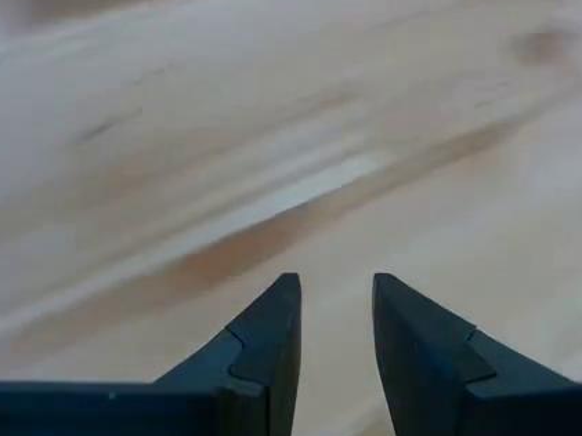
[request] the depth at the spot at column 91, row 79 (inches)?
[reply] The camera is 6.0in from the spot at column 91, row 79.
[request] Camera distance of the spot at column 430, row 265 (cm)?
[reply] The camera is 19.9cm from the spot at column 430, row 265.
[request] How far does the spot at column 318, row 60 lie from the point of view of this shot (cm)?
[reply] I'd say 17.8cm.
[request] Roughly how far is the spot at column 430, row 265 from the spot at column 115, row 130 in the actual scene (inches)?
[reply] Around 5.5in, point to point.
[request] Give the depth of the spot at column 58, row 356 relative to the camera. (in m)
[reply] I'd estimate 0.152m.
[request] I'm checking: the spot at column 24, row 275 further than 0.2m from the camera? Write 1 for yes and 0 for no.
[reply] 0
